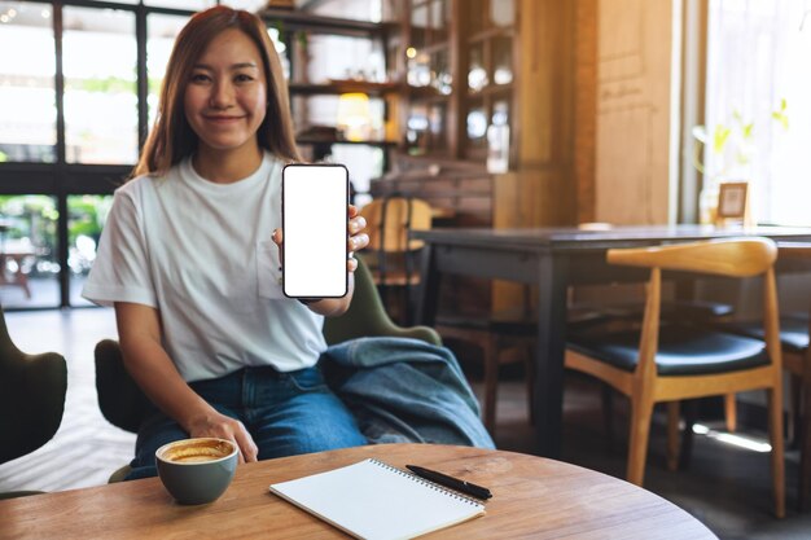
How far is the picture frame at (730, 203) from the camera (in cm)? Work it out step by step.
Edge pixels: (732, 181), (732, 219)
Real span across the view ~ 14.5 cm
Span in pixels = 219 - 181 = 38 px
Focal length ~ 780 px
Distance = focal length * real span / span in pixels = 780 * 14.5 / 38 = 297.6 cm
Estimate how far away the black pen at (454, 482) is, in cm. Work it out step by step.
Edge pixels: (405, 467), (492, 496)
Real span across the view ~ 10.9 cm
Span in pixels = sqrt((492 - 405)**2 + (496 - 467)**2) = 92 px
Distance = focal length * real span / span in pixels = 780 * 10.9 / 92 = 92.4 cm
